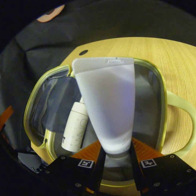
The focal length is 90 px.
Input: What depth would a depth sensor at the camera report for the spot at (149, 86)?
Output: 16.7 cm.
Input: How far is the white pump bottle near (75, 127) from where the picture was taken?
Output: 16.7 cm.
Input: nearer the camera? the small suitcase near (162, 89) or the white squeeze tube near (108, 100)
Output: The white squeeze tube.
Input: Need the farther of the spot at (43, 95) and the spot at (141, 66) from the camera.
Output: The spot at (43, 95).
